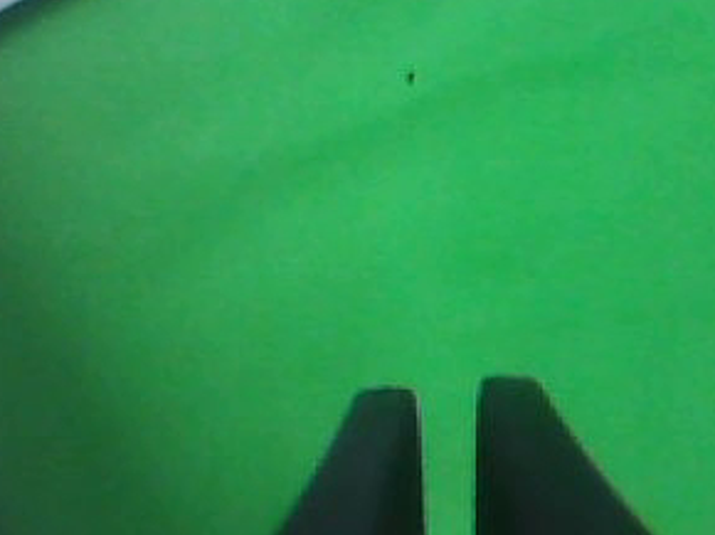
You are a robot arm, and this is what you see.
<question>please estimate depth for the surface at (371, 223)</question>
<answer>About 28 centimetres.</answer>
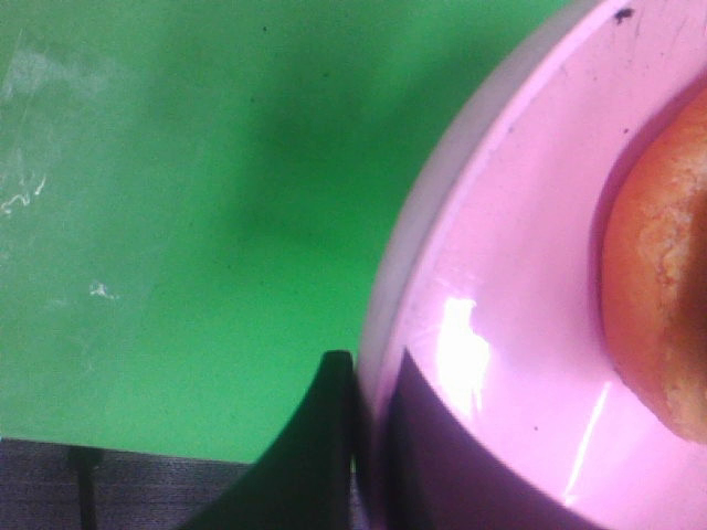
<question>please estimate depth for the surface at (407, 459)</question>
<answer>About 8 centimetres.</answer>
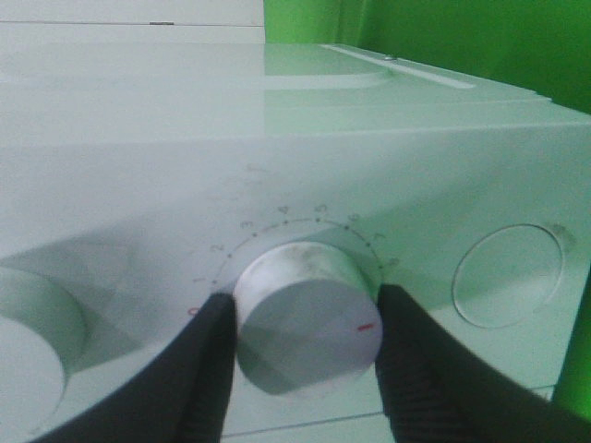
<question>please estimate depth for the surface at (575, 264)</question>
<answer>About 14 centimetres.</answer>
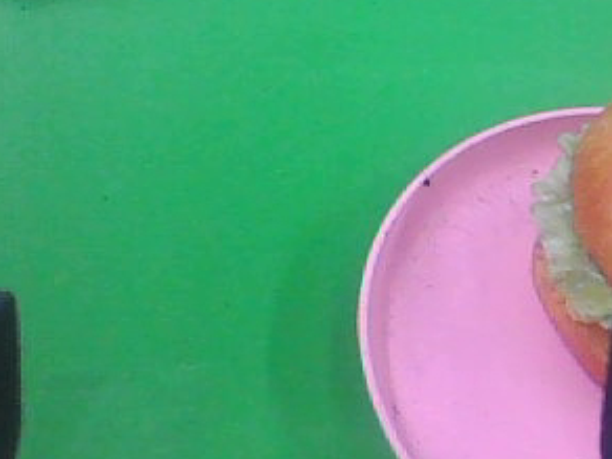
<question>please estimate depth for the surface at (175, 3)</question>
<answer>About 52 centimetres.</answer>
